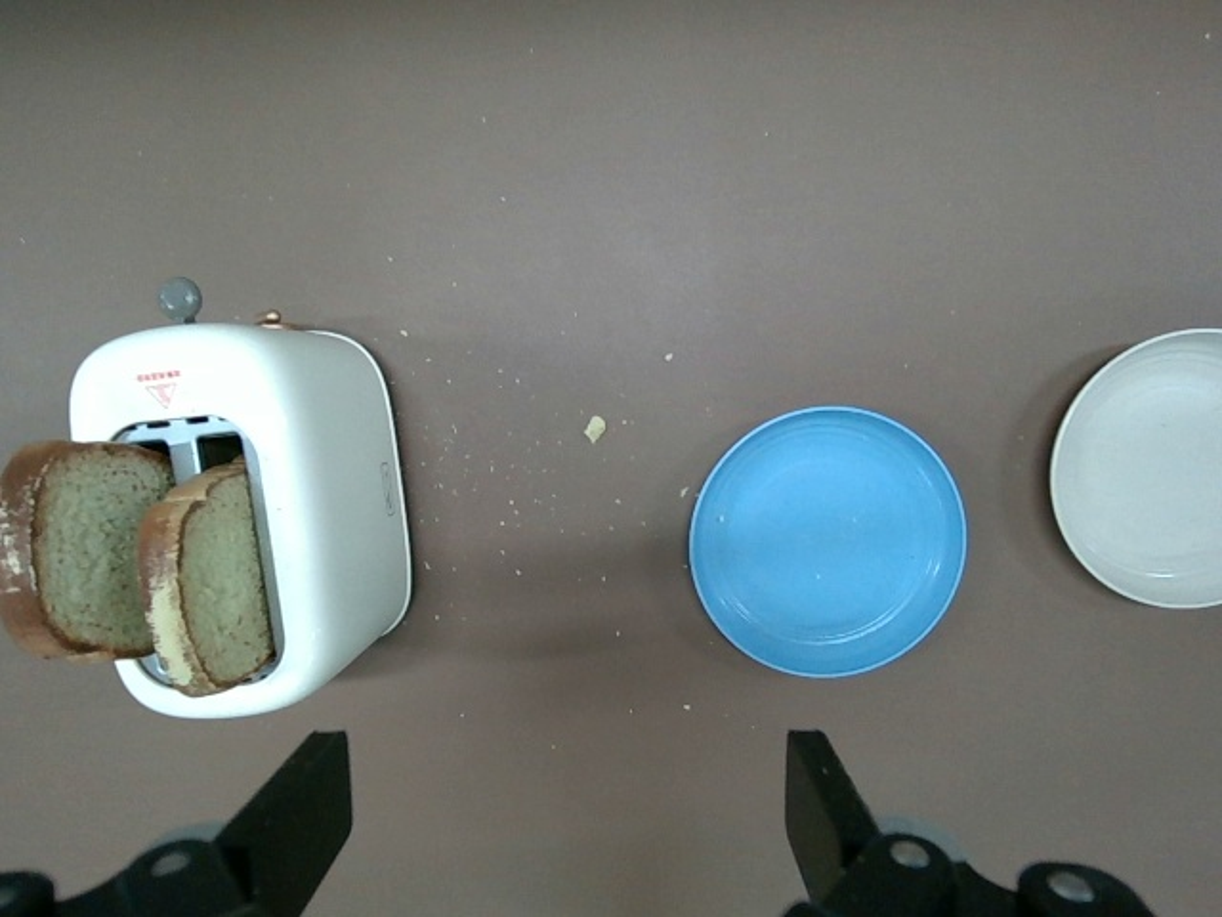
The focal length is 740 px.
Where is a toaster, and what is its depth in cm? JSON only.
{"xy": [281, 396], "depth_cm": 40.2}
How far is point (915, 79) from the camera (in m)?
0.517
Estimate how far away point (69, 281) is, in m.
0.553
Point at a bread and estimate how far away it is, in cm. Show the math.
Position in the image: (73, 497)
Endpoints: (79, 658), (88, 444)
Size in the image = √((88 − 79)² + (658 − 444)²) = 214 px
Actual size ≈ 10.1 cm
Depth = focal length × actual size ÷ size in the image = 740 × 10.1 ÷ 214 = 34.9 cm
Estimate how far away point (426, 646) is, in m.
0.575
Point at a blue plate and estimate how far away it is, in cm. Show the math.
Position in the image: (829, 526)
Endpoints: (690, 541), (965, 541)
Size in the image = 965 − 690 = 275 px
Actual size ≈ 19.8 cm
Depth = focal length × actual size ÷ size in the image = 740 × 19.8 ÷ 275 = 53.3 cm
